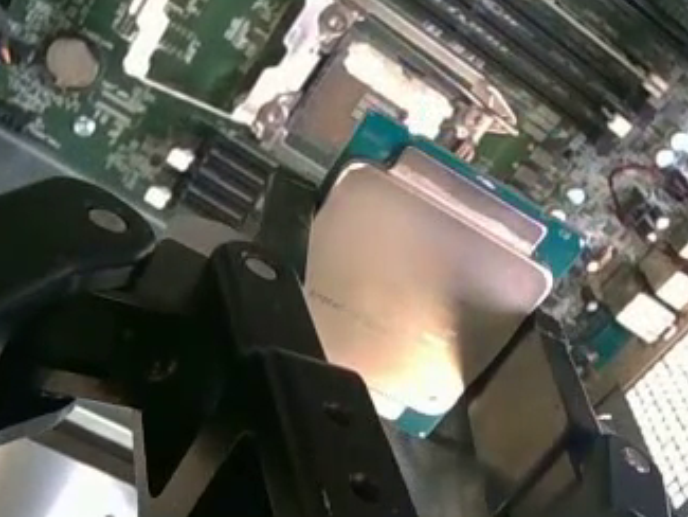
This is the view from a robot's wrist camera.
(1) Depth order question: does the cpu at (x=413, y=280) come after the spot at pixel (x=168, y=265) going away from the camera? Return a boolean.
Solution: true
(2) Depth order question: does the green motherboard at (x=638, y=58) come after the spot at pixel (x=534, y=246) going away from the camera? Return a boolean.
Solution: true
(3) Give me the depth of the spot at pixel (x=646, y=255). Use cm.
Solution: 38.2
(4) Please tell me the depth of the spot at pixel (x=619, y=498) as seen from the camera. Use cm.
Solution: 10.1
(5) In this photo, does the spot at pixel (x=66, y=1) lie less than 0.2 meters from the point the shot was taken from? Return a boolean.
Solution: false
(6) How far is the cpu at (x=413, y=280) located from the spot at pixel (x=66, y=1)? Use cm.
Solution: 25.7
